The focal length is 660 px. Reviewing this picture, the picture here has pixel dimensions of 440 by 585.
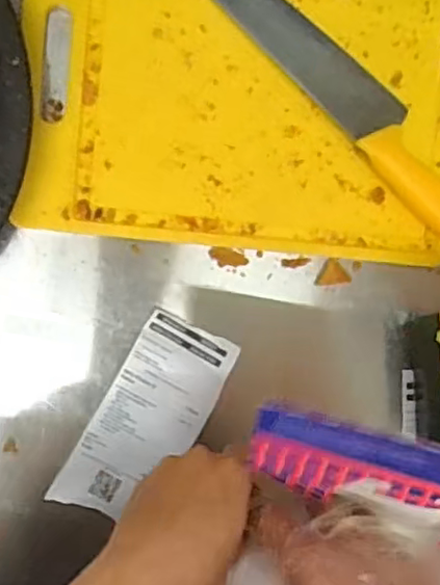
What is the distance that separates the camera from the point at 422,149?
535 mm

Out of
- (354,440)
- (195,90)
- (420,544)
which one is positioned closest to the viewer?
(354,440)

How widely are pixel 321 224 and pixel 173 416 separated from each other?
0.626 feet

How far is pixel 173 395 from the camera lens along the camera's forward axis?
502 mm

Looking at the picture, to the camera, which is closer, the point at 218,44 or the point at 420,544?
the point at 420,544

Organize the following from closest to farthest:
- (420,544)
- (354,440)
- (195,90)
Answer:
(354,440), (420,544), (195,90)

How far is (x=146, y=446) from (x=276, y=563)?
158mm

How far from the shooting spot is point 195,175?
506 millimetres

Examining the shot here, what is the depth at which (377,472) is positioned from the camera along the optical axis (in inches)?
13.52

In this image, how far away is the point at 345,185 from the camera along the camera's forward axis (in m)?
0.524

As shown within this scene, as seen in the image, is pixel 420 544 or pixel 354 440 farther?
pixel 420 544

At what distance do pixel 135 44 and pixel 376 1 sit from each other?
191 mm

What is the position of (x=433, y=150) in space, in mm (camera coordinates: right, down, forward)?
(172, -115, 541)

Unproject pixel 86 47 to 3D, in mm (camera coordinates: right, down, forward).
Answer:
(-99, -182, 493)

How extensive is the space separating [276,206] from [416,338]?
16.1cm

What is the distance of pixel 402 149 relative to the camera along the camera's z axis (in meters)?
0.524

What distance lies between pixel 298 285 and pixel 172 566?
262mm

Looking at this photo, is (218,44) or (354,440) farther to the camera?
(218,44)

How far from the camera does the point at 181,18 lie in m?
0.501

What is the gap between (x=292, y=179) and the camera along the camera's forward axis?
0.518m

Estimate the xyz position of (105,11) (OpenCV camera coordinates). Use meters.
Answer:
(-0.085, -0.208, 0.493)

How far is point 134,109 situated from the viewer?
50.0 centimetres

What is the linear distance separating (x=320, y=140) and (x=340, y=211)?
0.057 metres
